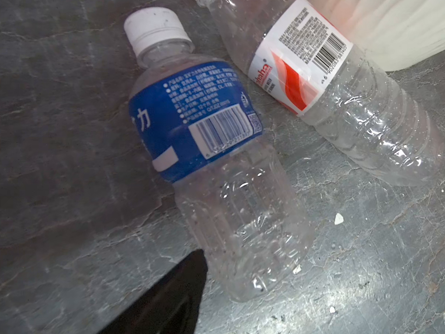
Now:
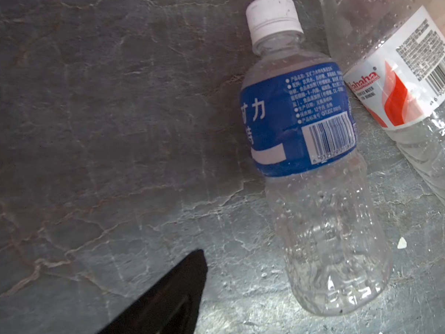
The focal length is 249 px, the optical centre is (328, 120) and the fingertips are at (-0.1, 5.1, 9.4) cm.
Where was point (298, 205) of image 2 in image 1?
[202, 201]
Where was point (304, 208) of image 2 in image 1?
[209, 202]
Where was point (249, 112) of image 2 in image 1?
[138, 124]
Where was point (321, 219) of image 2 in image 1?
[229, 209]
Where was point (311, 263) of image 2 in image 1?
[227, 253]
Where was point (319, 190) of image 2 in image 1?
[219, 182]
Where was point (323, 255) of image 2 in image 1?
[240, 243]
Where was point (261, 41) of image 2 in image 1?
[143, 54]
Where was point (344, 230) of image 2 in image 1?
[252, 214]
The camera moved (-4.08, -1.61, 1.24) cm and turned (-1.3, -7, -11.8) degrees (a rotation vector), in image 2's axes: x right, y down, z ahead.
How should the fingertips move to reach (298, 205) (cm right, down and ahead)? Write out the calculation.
In image 1: (202, 201)
Lens distortion: small
With the camera's turn undone = (202, 201) rotated by (1.3, 7, 11.8) degrees = (226, 168)
Disparity in x = 226 - 298 = -72 px
Pixels from centre = 226 - 328 = -102 px
Depth = (focal length × move right - pixels from centre × move ahead) / disparity = (249 × (-4.08) - (-102) × 1.24) / (-72) = (-1015.92 - (-126.48)) / (-72) = -889.44 / (-72) = 12.4 cm
Right of the camera ≈ -1.5 cm
Down from the camera ≈ 3.9 cm
Offset = (right, down, depth) - fingertips = (-1.5, 3.9, 12.4) - (-0.1, 5.1, 9.4) = (-1.4, -1.2, 3.0) cm
Is that point where the fingertips would close? no
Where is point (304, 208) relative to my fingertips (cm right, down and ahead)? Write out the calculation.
In image 1: (209, 202)
Lens distortion: small
With the camera's turn undone = (209, 202) rotated by (1.3, 7, 11.8) degrees = (232, 170)
Disparity in x = 232 - 304 = -72 px
Pixels from centre = 232 - 328 = -96 px
Depth = (focal length × move right - pixels from centre × move ahead) / disparity = (249 × (-4.08) - (-96) × 1.24) / (-72) = (-1015.92 - (-119.04)) / (-72) = -896.88 / (-72) = 12.5 cm
Right of the camera ≈ -1.2 cm
Down from the camera ≈ 4.1 cm
Offset = (right, down, depth) - fingertips = (-1.2, 4.1, 12.5) - (-0.1, 5.1, 9.4) = (-1.1, -1.0, 3.1) cm
Is that point where the fingertips would close? no
